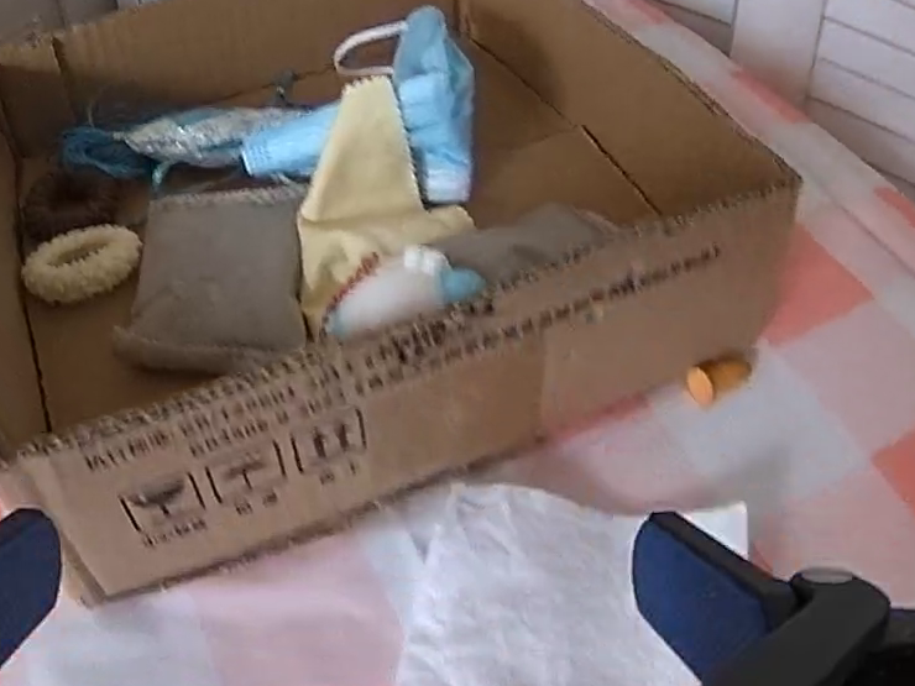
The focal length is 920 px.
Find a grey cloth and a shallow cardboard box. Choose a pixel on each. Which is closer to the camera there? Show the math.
Grey cloth: pixel (217, 305), depth: about 30.0 cm
Shallow cardboard box: pixel (161, 478), depth: about 22.9 cm
Compare the depths: 22.9 < 30.0
Closer: shallow cardboard box
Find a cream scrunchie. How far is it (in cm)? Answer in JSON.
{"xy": [93, 261], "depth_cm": 32.2}
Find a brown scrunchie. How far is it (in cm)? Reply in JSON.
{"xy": [72, 200], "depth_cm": 37.3}
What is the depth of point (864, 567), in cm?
24.2
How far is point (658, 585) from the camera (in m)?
0.122
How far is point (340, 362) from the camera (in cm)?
22.6
